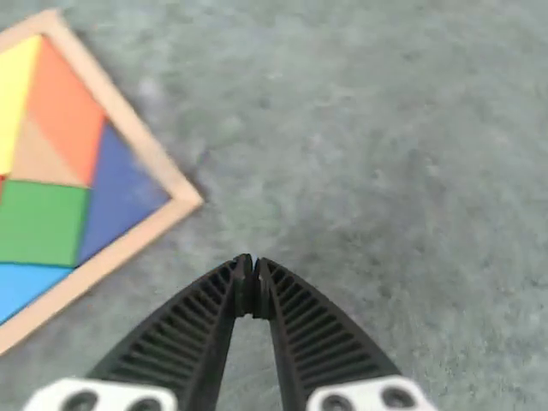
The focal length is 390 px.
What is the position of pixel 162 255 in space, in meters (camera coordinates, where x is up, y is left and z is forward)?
(-0.026, 0.051, 0.187)

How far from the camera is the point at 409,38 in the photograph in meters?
0.222

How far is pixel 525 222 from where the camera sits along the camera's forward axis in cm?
21.5

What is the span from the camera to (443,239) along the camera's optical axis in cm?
20.8

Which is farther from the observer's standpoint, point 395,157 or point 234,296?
point 395,157

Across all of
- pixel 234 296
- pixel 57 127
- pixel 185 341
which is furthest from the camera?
pixel 57 127

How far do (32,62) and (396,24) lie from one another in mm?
191

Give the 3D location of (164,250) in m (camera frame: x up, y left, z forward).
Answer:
(-0.024, 0.050, 0.187)

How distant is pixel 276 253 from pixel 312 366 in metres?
0.112

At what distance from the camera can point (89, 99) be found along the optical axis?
0.187 meters

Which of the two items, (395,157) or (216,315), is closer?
(216,315)

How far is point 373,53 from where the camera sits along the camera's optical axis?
21.8cm

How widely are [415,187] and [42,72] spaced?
196 mm

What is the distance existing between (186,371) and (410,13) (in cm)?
22.4

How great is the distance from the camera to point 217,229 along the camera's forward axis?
0.631 ft

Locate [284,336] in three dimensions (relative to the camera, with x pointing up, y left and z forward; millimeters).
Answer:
(-32, -4, 93)

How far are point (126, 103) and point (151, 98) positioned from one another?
0.013 meters

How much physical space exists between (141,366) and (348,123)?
0.164 meters

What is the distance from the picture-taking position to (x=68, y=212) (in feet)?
0.576

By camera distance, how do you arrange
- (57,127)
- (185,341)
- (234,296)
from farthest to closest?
(57,127)
(234,296)
(185,341)

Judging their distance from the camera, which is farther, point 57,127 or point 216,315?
point 57,127

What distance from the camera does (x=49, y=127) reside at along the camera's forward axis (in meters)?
0.184

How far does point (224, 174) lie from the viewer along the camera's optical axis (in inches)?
7.77
